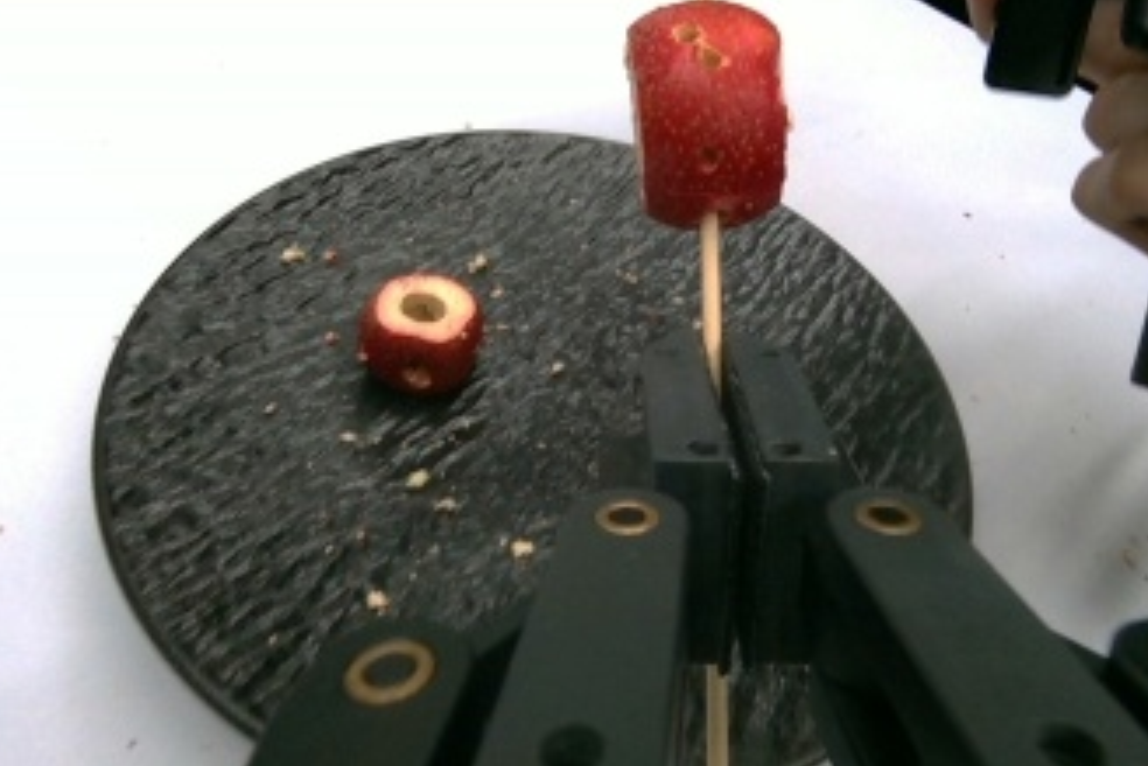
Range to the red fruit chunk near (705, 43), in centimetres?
8.3 centimetres
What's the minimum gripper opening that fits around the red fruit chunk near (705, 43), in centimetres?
1.7 centimetres
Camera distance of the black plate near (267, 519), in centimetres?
15.8 centimetres
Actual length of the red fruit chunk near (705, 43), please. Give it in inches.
1.0 inches
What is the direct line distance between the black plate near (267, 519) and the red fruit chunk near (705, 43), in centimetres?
13.1 centimetres
